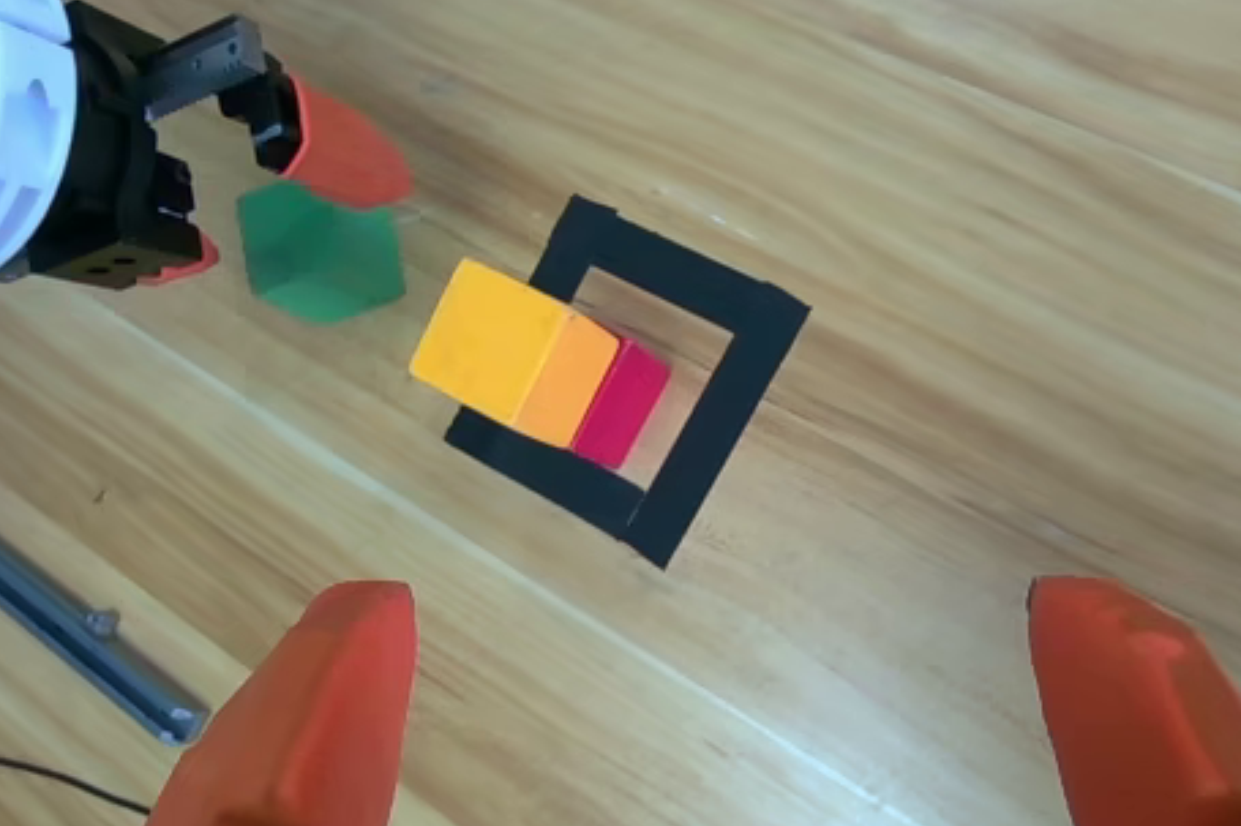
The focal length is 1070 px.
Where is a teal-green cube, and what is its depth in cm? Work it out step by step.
Pixel: (320, 260)
Opposite edges: (245, 262), (396, 237)
Span in pixels = sqrt((396 - 245)**2 + (262 - 237)**2) = 153 px
Actual span ~ 5.5 cm
Depth = focal length * actual span / span in pixels = 1070 * 5.5 / 153 = 38.5 cm
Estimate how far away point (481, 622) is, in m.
0.391
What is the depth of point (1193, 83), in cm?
32.8
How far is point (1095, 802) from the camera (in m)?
0.126
